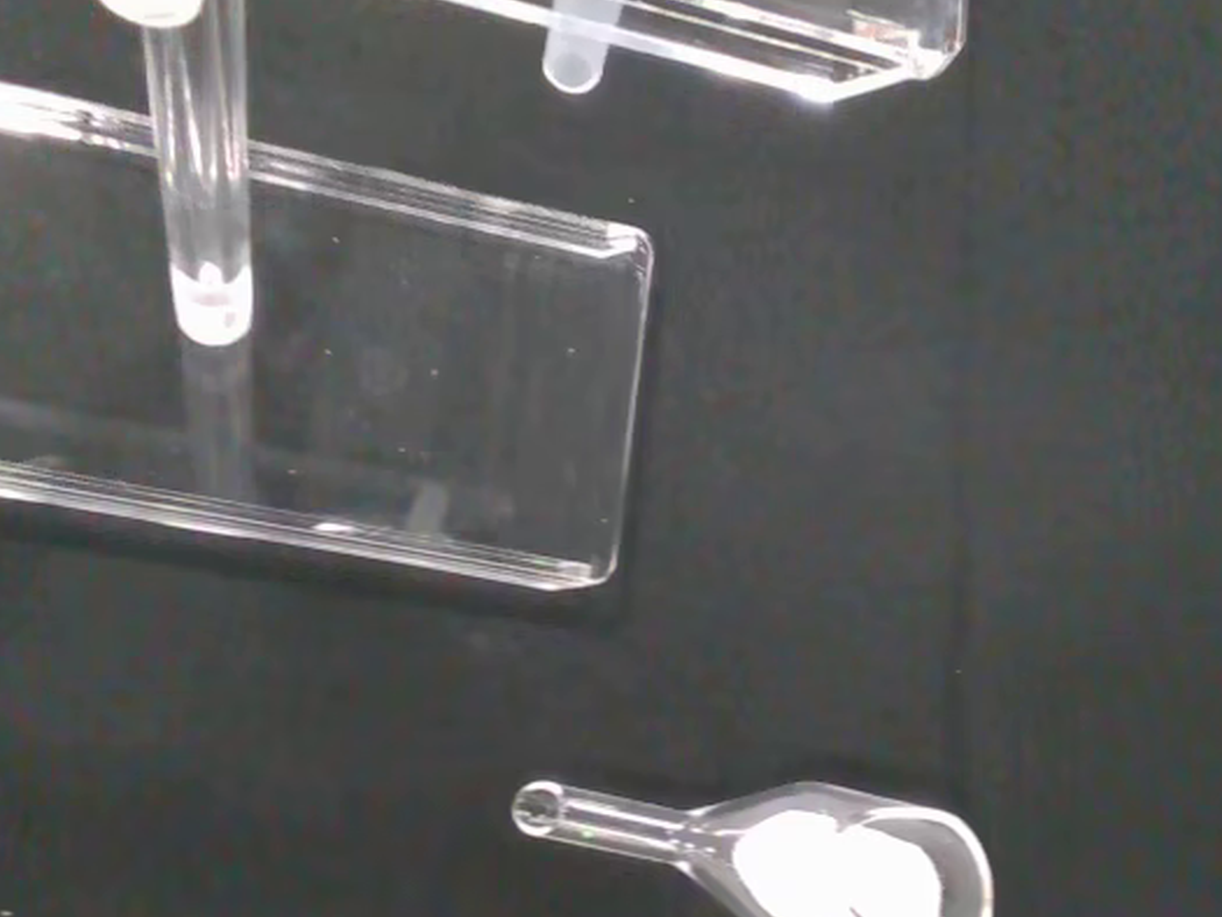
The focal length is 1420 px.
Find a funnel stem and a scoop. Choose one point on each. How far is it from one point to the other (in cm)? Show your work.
Funnel stem: at (580, 33), depth ~ 17.0 cm
Scoop: at (836, 880), depth ~ 31.3 cm
Offset across the image ~ 15.0 cm
Depth offset = 31.3 - 17.0 = 14.3 cm
Straight-line distance = sqrt(offset across the image**2 + depth offset**2) = sqrt(15.0**2 + 14.3**2) = 20.7 cm
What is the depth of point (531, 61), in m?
0.377
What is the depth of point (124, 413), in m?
0.316
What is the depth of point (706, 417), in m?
0.353
